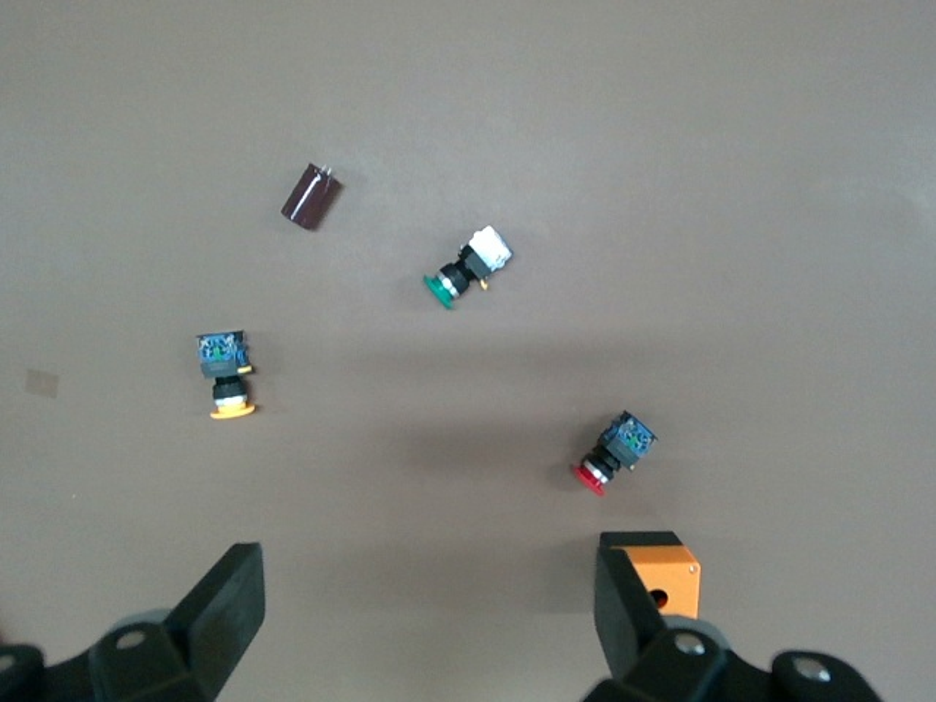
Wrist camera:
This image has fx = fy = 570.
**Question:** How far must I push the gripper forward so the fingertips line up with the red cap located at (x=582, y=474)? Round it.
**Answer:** 36 centimeters forward.

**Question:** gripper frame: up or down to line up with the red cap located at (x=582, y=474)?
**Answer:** To aim directly at the red cap located at (x=582, y=474), the end effector must shift, in its own frame, down.

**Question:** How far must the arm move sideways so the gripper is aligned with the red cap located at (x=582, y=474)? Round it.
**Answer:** 12 centimeters to the right to line up with the red cap located at (x=582, y=474).

